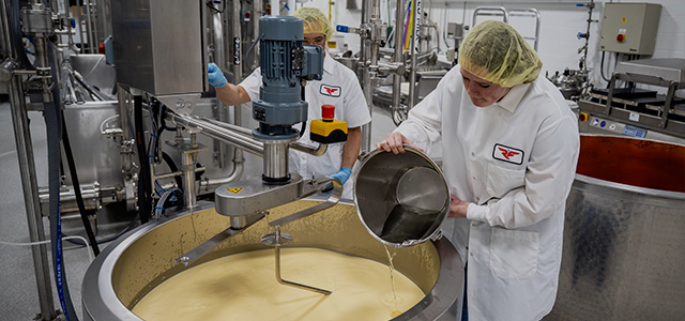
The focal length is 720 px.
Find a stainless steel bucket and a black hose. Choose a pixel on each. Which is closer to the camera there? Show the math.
Stainless steel bucket: pixel (400, 197), depth ~ 250.9 cm
Black hose: pixel (77, 188), depth ~ 292.8 cm
Compare the depths: 250.9 < 292.8
Closer to the camera: stainless steel bucket
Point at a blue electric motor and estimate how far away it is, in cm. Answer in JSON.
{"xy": [284, 77], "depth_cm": 187.9}
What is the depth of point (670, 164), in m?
3.567
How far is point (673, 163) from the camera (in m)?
3.552
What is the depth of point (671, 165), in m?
3.565
